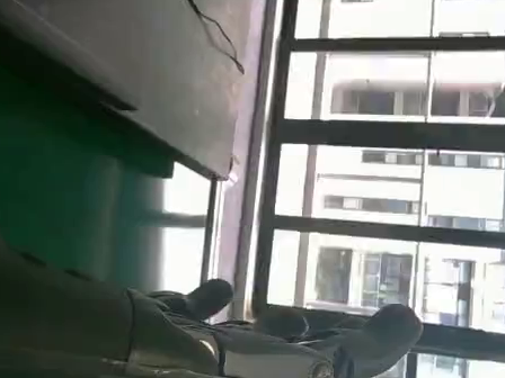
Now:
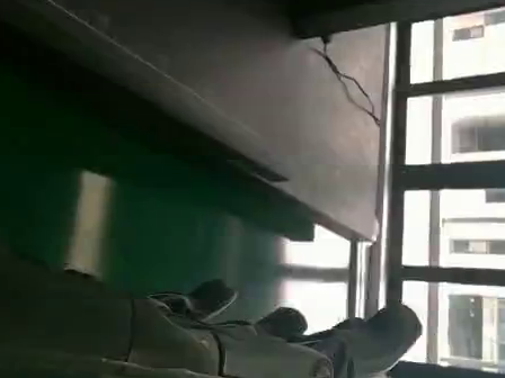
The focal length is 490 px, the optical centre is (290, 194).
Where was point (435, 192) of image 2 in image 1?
[313, 148]
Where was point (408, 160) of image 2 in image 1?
[288, 114]
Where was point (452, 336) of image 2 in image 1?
[320, 283]
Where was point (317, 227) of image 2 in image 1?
[176, 165]
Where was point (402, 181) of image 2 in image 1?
[281, 134]
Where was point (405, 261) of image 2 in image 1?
[278, 211]
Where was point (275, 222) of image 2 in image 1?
[131, 156]
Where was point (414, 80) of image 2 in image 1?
[299, 35]
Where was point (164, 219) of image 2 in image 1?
[2, 140]
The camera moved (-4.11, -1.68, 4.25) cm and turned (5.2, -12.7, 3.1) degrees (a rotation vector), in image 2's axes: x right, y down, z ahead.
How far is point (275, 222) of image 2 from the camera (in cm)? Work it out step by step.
Same point in image 1: (131, 156)
Lens distortion: small
Without the rotation = (131, 156) rotated by (-5.2, 12.7, -3.1) degrees = (244, 207)
Parallax in x = 244 - 275 = -31 px
Pixels from centre = 244 - 290 = -46 px
Depth = (focal length * move right - pixels from centre * move ahead) / parallax = (490 * (-4.11) - (-46) * 4.25) / (-31) = (-2013.9 - (-195.5)) / (-31) = -1818.4 / (-31) = 58.7 cm
